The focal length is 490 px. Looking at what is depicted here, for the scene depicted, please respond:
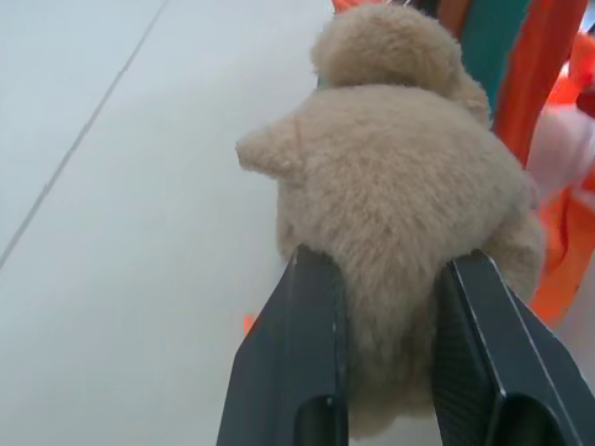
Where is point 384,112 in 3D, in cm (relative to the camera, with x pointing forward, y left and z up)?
(8.7, -1.6, 2.0)

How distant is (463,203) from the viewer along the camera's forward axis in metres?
0.077

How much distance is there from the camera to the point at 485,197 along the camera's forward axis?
7.9cm

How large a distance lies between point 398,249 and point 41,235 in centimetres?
26.7

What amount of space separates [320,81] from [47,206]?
0.248 meters

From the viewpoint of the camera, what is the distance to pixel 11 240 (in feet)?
0.926

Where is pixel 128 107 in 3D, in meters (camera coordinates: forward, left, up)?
(0.371, 0.127, 0.087)

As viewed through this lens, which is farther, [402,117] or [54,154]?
[54,154]

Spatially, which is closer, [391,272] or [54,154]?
[391,272]

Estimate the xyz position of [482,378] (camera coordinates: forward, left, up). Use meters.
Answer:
(0.060, -0.023, -0.020)

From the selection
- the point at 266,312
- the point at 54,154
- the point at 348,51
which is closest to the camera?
the point at 266,312

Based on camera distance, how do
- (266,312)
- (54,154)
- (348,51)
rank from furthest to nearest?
(54,154)
(348,51)
(266,312)

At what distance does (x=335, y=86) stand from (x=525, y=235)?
5.0cm

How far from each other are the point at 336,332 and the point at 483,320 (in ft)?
0.065

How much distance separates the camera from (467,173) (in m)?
0.079

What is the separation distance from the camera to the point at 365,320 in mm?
73

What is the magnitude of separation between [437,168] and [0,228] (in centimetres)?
28.7

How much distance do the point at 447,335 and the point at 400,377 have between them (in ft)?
0.038

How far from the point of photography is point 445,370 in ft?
0.229

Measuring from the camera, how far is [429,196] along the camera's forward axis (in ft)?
0.247

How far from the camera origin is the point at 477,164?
0.265 ft

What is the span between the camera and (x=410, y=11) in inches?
4.00
